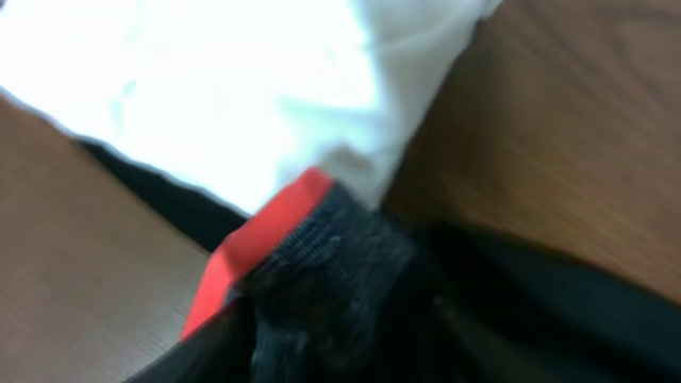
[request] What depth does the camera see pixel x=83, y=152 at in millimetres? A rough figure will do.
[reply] 188
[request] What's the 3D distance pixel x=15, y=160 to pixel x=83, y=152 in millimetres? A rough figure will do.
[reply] 35
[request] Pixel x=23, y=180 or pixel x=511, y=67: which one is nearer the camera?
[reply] pixel x=23, y=180
